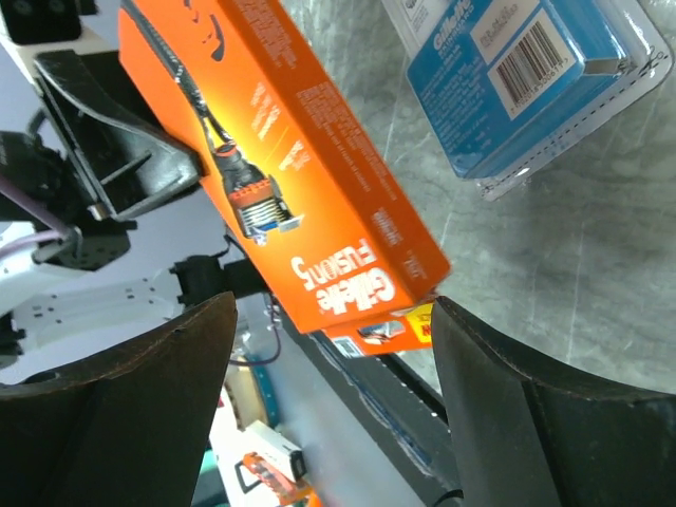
(1) what is distance of the spot at pixel <311, 174> to the camera
Answer in cm. Round it. Leave out the unit.
Solution: 15
(2) what is distance of the spot at pixel <657, 123> to the camera
Answer in cm. Round it. Leave out the unit.
Solution: 15
(3) what is distance of the spot at pixel <236, 157> to the camera
Answer in cm. Round it. Leave out the unit.
Solution: 18
(4) what is distance of the spot at pixel <238, 30> to the camera
Answer in cm. Round it. Leave out the unit.
Solution: 14
